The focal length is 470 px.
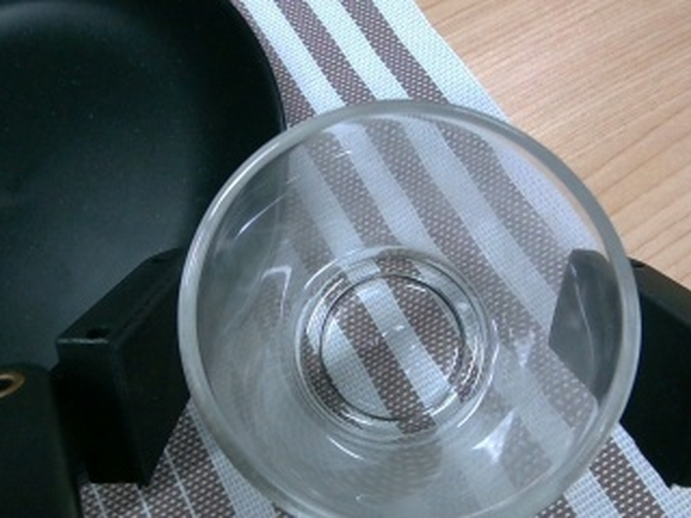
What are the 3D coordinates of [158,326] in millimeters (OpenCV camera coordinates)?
(-31, 11, 78)

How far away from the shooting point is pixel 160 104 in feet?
0.581

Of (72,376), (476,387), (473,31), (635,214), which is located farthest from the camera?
(473,31)

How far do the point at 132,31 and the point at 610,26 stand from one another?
0.189 m

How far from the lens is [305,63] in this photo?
188 mm

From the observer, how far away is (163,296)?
80 millimetres

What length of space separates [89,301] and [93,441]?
0.349 feet

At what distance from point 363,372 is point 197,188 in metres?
0.088

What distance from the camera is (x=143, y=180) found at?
172mm

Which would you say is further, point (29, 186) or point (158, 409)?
point (29, 186)

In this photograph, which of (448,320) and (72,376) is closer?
(72,376)

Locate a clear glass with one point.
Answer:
[407, 309]

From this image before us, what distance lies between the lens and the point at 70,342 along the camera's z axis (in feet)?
0.218

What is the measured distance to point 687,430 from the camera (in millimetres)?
73

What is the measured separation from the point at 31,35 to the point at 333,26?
12.4cm

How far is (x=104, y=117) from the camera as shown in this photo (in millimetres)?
179

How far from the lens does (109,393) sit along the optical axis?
6.9 centimetres

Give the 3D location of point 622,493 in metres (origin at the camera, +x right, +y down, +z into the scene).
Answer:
(0.084, 0.071, 0.142)
